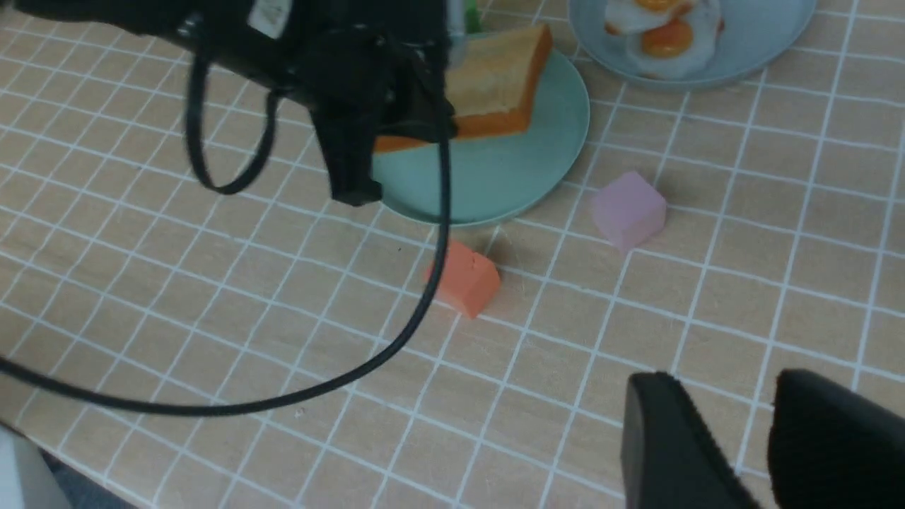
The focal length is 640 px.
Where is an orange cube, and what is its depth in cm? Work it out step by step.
Position in the image: (463, 278)
Edge pixels: (450, 306), (480, 253)
Apparent size = sqrt((480 - 450)^2 + (306 - 253)^2) = 61 px
Real size: about 4.0 cm
Distance = focal length * real size / apparent size = 640 * 4.0 / 61 = 42.0 cm
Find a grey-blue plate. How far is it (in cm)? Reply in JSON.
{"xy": [763, 43], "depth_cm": 48.6}
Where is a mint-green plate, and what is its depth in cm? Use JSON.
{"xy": [510, 170], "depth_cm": 48.9}
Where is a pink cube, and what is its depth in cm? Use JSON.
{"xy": [628, 208], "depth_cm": 41.5}
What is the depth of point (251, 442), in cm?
43.7
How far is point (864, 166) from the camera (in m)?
0.428
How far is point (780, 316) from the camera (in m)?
0.395
